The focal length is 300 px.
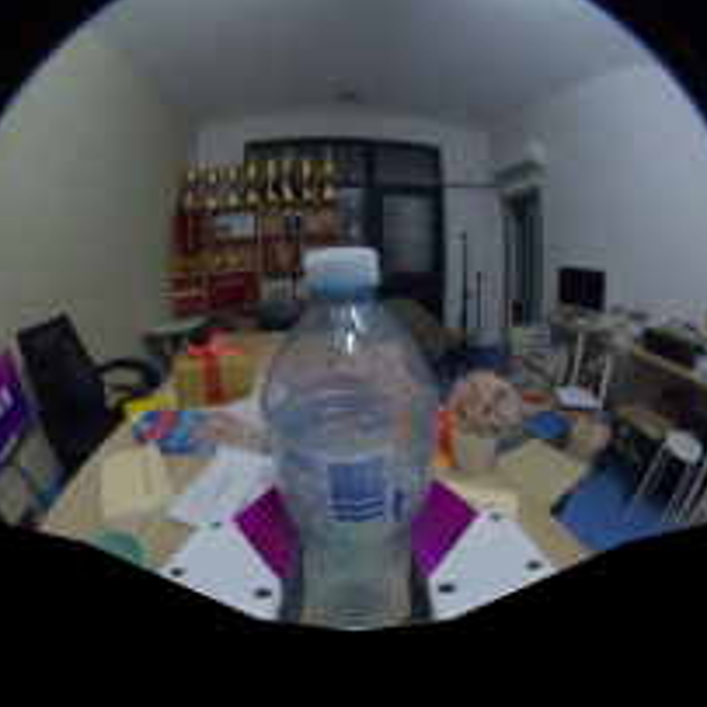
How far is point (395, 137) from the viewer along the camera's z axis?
2.982 meters

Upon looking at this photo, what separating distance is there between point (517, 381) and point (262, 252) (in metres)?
2.711

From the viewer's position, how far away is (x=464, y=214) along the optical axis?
3386 mm

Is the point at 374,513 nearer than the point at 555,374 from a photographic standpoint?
Yes

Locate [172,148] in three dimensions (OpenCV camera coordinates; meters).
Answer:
(-1.902, -2.144, 2.158)

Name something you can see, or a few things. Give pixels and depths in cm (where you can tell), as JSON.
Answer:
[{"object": "monitor", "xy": [586, 297], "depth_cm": 198.3}, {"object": "cluttered wooden table", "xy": [78, 499]}, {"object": "black office chair", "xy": [71, 384]}, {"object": "clear plastic water bottle", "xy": [350, 437]}]

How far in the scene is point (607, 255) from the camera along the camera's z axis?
1.673 m

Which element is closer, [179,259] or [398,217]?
[179,259]

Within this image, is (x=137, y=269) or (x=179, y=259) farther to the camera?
(x=179, y=259)

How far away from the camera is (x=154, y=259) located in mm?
2368

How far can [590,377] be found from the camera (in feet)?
6.315

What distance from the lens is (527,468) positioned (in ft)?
2.830

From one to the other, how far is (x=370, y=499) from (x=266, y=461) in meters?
0.439

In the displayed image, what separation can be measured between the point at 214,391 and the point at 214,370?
5.3 centimetres

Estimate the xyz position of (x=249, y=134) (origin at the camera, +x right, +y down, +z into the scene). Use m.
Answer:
(-1.244, -2.589, 2.724)

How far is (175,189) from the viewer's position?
2520 mm

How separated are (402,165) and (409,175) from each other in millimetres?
160

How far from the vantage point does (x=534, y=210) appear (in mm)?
2753
